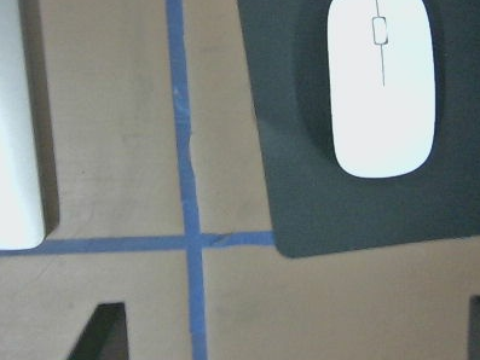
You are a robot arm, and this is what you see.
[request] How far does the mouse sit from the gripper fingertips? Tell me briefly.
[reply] Straight-line range from the fingertips to the mouse: 182 mm.
